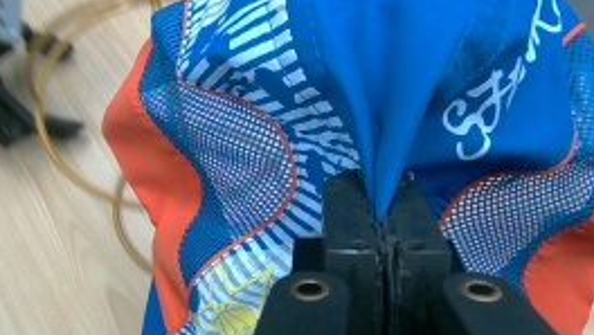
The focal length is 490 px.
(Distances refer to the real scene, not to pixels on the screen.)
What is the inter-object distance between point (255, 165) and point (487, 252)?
61 millimetres

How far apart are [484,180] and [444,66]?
0.032 m

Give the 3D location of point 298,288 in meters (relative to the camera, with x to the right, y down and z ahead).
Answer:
(0.000, 0.018, 0.070)

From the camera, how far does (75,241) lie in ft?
1.459

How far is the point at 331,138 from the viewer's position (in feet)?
0.356

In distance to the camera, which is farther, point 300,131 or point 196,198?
point 196,198

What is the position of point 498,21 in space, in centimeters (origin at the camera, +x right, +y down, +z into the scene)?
(4.2, -3.1, 10.1)

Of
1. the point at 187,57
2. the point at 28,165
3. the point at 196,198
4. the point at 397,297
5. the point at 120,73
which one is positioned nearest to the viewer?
the point at 397,297

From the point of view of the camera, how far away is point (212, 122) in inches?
4.80

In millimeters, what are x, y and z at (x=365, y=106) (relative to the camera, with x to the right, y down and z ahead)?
(14, -12, 97)

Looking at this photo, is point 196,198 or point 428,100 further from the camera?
point 196,198

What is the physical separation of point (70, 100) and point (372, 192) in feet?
1.589

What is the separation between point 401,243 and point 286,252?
0.047m

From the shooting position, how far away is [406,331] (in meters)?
0.078

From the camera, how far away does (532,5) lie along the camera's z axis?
11.0cm

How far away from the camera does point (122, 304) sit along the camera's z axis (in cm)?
42.3

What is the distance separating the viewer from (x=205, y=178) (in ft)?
0.438

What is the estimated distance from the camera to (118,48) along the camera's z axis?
53.6 centimetres

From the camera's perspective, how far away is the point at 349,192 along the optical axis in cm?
9.7

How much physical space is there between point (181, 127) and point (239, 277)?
41 mm

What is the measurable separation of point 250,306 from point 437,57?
0.072m

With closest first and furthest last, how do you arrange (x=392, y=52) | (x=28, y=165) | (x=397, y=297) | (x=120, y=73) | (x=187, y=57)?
1. (x=397, y=297)
2. (x=392, y=52)
3. (x=187, y=57)
4. (x=28, y=165)
5. (x=120, y=73)

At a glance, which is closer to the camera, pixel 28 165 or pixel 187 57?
pixel 187 57
